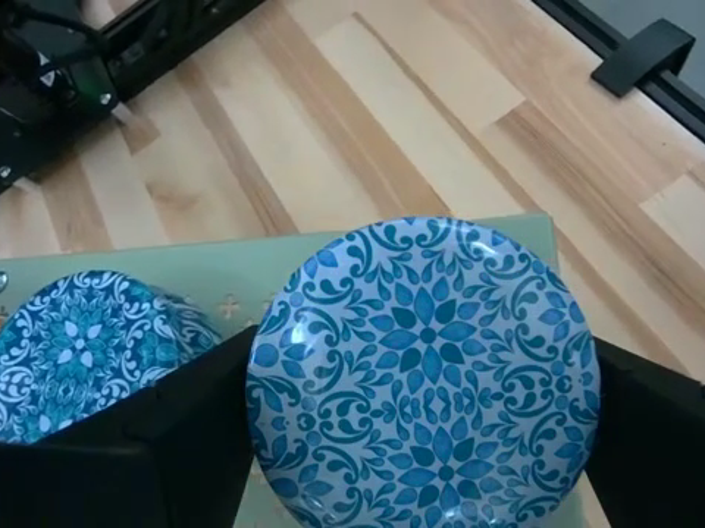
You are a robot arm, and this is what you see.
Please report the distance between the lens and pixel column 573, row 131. About 12.1 in
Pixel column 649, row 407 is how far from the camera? About 2.8 in
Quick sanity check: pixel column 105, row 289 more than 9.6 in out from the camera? No
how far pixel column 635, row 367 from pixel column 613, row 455 About 0.6 in
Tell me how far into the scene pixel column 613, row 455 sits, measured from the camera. About 3.1 in
